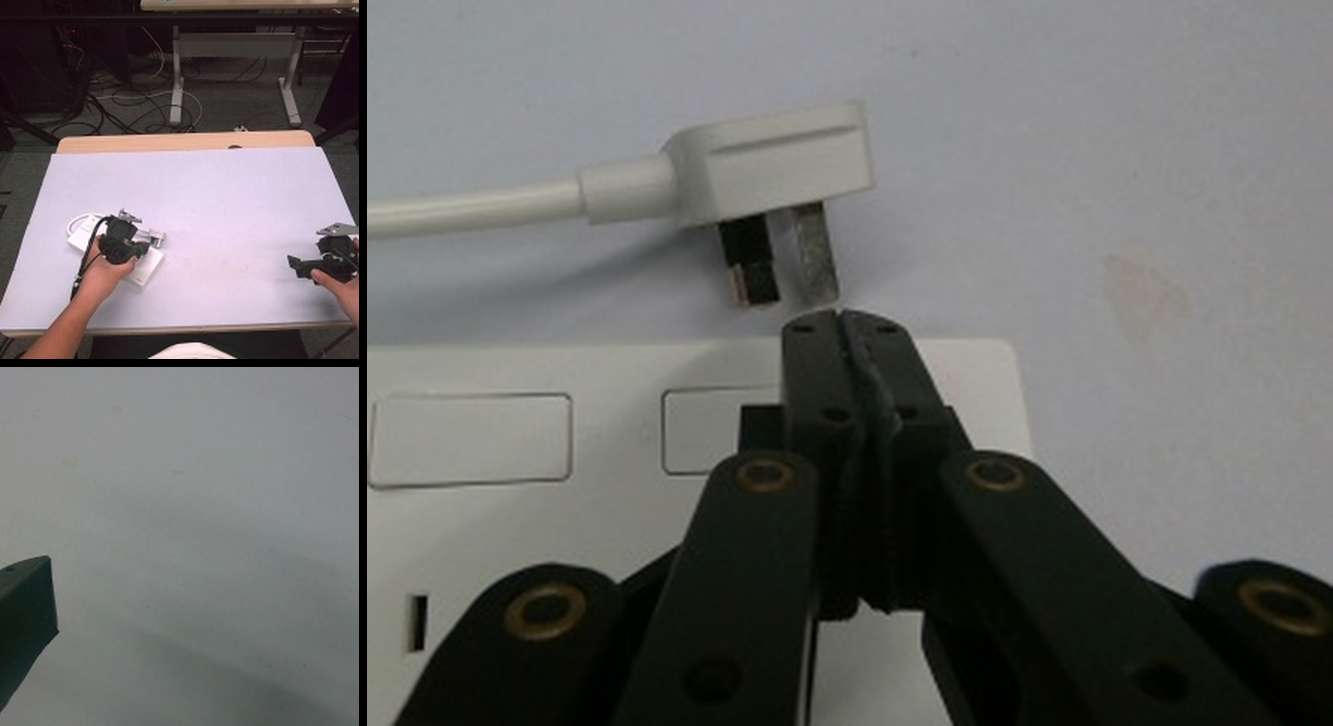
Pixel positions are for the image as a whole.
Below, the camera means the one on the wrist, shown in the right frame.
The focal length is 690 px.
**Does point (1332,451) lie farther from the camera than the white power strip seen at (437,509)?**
yes

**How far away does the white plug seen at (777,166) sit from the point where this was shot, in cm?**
11.7 centimetres

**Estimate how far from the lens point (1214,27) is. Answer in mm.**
195 millimetres

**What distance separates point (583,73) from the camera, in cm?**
15.1 centimetres

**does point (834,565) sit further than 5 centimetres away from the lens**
yes

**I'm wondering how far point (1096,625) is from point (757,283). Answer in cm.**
8.8 centimetres

